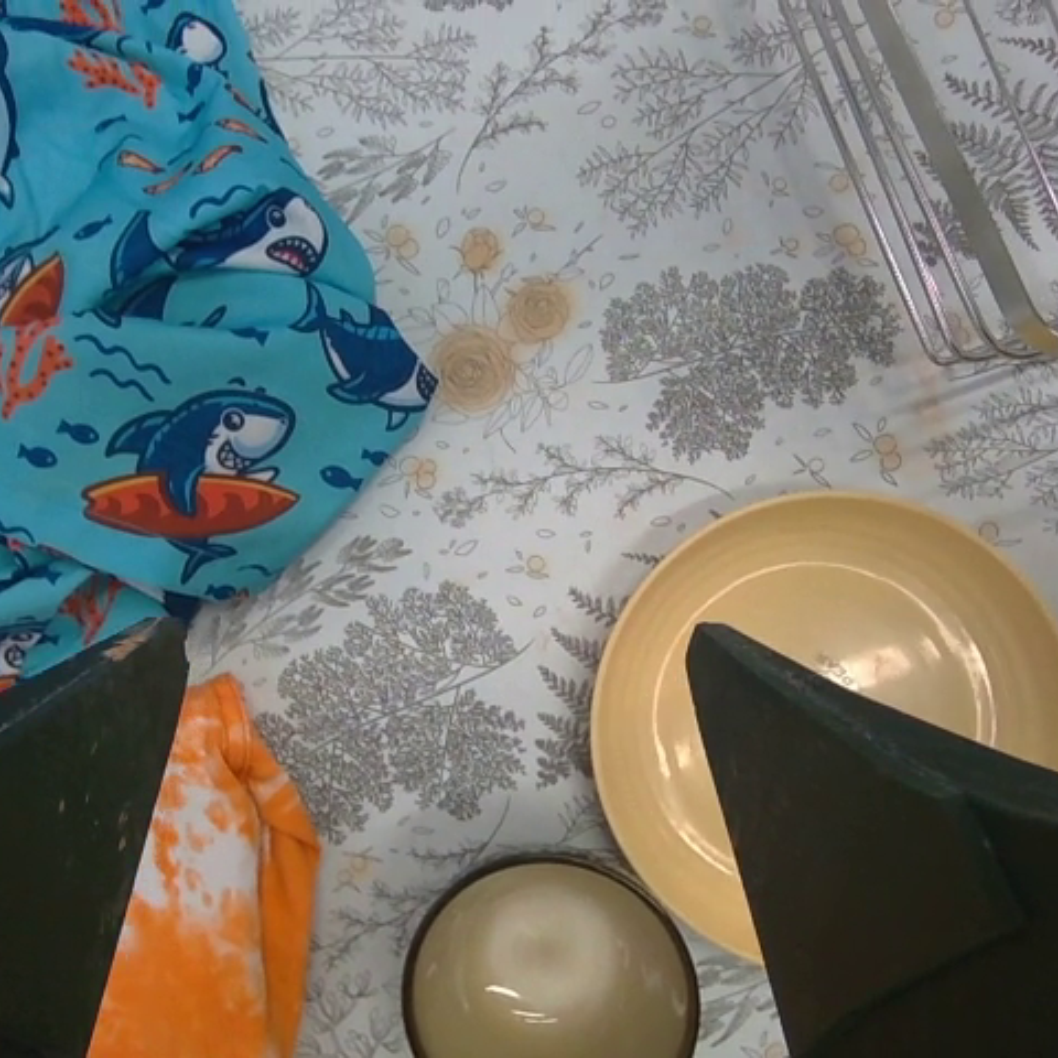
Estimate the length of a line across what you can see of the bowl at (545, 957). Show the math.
True size ≈ 10.6 cm
Edge pixels: (408, 955), (688, 955)
Apparent size = 688 − 408 = 280 px
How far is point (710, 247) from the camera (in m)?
0.39
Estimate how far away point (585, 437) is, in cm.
39.0
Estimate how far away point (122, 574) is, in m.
0.34
